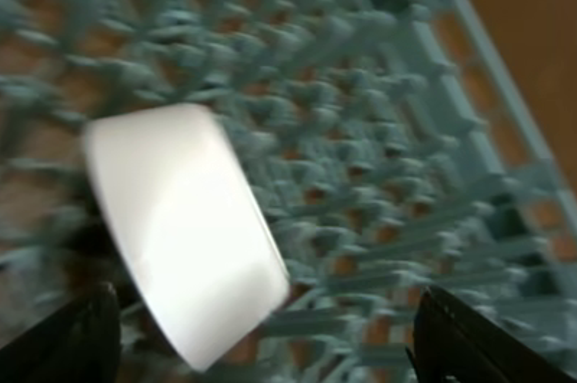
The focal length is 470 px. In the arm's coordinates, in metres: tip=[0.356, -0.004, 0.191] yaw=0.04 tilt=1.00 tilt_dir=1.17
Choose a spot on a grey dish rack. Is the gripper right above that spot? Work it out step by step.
Grey dish rack: pixel (69, 3)
Where the gripper would land: (60, 335)
Offset right in the picture ≈ -0.032 m
Offset up in the picture ≈ 0.192 m
Picture right, in the arm's axes = (cos(yaw), sin(yaw)) = (cos(0.04), sin(0.04)) = (0.999, 0.040)
Picture up, in the arm's axes = (-sin(yaw), cos(yaw)) = (-0.040, 0.999)
Move = offset right * picture right + offset up * picture up = -0.032 * (0.999, 0.040) + 0.192 * (-0.040, 0.999) = (-0.040, 0.191) m
New position = tip + move = (0.356, -0.004) + (-0.040, 0.191) = (0.316, 0.187) m
Length of the move = sqrt((-0.040)^2 + 0.191^2) = 0.195 m
Lined up (within 0.02 m)? 0.195 >= 0.02, so no
